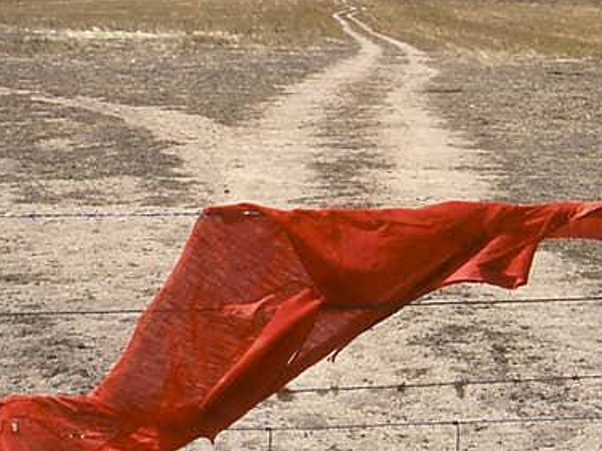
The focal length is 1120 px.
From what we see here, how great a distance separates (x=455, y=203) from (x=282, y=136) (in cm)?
1415

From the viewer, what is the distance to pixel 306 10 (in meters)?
73.2

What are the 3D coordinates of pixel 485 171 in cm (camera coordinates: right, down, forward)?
(265, -77, 1597)

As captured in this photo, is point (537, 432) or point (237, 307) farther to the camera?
point (537, 432)

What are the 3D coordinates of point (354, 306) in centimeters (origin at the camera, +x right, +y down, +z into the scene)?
(24, 36, 499)

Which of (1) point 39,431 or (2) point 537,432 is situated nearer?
(1) point 39,431

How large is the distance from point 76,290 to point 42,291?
0.29 m

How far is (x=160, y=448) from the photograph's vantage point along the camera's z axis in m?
4.88

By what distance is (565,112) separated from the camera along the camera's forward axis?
22.6m

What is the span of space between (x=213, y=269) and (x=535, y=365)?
4.04 metres

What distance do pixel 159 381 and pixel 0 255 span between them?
670 cm

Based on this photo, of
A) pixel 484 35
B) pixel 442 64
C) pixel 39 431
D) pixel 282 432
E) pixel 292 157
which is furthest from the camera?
pixel 484 35

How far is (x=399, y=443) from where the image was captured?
697 cm

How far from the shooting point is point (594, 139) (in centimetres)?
1908

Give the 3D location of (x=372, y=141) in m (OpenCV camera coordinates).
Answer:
(1.19, -1.40, 18.60)

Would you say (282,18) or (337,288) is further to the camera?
(282,18)

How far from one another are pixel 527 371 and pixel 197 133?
39.0ft

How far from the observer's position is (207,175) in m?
15.5

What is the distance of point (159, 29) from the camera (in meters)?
50.0

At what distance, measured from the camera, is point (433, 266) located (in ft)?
16.7

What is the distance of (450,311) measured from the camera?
9532 mm

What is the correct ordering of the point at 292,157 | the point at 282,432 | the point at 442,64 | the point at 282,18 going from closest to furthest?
the point at 282,432, the point at 292,157, the point at 442,64, the point at 282,18

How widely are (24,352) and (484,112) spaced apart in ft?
50.7
